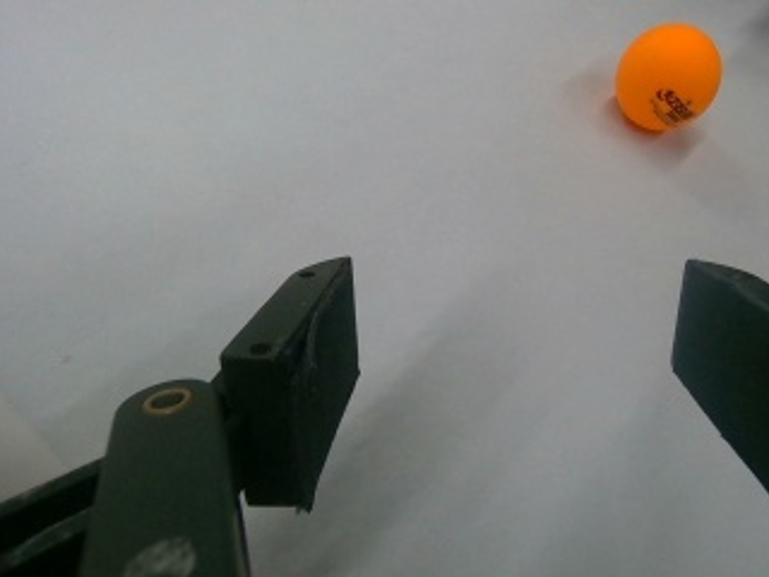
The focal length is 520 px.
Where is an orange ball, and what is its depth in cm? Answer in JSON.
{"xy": [669, 78], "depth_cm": 19.4}
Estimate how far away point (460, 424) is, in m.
0.142
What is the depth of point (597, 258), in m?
0.181
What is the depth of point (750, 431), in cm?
8.1
